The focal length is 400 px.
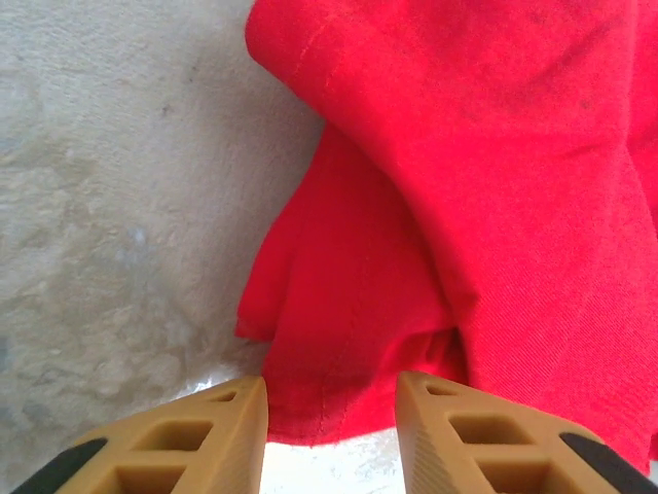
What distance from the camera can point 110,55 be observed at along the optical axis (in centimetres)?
7.9

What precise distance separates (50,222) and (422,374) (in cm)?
8.2

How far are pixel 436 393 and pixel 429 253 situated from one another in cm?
3.2

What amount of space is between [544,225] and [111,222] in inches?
4.02

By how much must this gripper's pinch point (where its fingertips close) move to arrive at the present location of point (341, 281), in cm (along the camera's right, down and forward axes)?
(0.3, -2.5, 0.3)

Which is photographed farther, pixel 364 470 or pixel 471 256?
pixel 364 470

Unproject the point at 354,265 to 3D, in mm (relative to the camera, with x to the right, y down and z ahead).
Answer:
(7, 5, 97)

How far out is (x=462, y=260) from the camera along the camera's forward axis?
0.092 m

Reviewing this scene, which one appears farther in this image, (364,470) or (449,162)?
(364,470)

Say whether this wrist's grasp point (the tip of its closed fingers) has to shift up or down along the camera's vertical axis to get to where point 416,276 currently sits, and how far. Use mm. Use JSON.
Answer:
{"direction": "up", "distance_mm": 27}

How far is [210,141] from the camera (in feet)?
0.304

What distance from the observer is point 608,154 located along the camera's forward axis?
0.344ft

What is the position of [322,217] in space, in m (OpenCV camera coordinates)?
(-0.001, -0.006, 0.098)

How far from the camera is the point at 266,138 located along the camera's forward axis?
10.0 cm

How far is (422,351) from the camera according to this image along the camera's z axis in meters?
0.104

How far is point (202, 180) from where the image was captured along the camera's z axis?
9.3 cm

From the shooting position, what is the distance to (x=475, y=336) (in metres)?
0.098

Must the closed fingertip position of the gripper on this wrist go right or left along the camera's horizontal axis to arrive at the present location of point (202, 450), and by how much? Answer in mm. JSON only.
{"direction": "left", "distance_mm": 20}

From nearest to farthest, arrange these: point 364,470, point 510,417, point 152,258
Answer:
point 510,417 < point 152,258 < point 364,470

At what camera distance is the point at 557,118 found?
0.326 ft

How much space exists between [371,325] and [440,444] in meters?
0.038

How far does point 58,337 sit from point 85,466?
34 millimetres

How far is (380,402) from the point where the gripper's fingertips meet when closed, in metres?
0.020

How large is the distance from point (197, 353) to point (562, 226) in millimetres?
98

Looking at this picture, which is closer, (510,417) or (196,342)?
(510,417)

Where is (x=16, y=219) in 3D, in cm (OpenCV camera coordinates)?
(-5.8, -0.5, 7.5)

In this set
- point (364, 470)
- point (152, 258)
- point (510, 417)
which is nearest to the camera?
point (510, 417)
